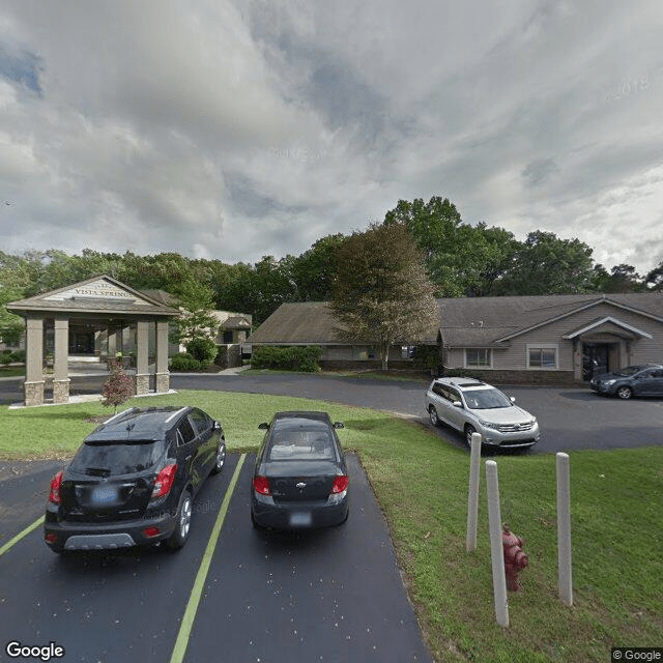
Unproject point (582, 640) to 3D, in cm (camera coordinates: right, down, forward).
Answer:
(242, 298, 326)

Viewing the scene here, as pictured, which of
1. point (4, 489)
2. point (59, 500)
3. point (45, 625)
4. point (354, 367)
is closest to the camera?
point (45, 625)

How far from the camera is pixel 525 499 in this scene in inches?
234

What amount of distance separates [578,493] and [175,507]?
22.6 ft

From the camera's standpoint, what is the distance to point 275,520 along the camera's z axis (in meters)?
4.67

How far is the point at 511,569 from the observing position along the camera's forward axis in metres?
3.75

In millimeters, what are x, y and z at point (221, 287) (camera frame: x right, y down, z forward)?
(-18502, -7383, 56688)

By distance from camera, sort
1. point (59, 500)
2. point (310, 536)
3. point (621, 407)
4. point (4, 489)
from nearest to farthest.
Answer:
point (59, 500) < point (310, 536) < point (4, 489) < point (621, 407)

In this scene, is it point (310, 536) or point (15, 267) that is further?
point (15, 267)

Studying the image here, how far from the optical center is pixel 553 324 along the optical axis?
71.1ft

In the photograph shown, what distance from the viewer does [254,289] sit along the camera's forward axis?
53.6 m

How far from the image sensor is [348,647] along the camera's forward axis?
3.29m

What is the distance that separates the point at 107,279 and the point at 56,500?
15484 mm

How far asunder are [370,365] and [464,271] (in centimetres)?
2138

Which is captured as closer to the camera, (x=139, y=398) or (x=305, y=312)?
(x=139, y=398)

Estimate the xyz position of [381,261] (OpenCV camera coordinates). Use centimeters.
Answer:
(380, -528, 2555)

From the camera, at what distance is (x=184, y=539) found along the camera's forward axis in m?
4.96

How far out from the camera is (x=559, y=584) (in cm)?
372

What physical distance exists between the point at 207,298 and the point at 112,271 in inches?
934

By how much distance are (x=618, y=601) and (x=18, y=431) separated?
1435 centimetres

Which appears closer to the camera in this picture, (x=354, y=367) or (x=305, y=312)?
(x=354, y=367)

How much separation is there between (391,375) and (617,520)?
66.6 feet

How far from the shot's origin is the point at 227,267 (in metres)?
61.2
